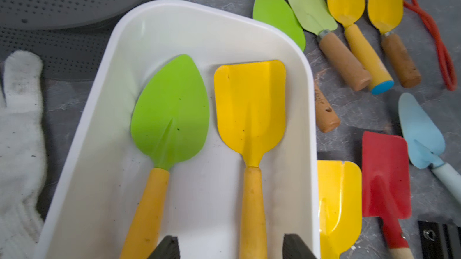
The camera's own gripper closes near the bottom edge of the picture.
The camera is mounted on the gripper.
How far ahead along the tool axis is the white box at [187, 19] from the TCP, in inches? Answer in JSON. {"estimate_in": 5.0}
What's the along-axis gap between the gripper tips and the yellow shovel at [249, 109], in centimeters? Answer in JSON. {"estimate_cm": 13.1}
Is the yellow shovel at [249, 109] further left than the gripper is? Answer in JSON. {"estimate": false}
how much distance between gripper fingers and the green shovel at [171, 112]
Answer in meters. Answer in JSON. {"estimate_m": 0.129}
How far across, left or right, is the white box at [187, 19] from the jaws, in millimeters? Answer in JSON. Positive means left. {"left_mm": 35}
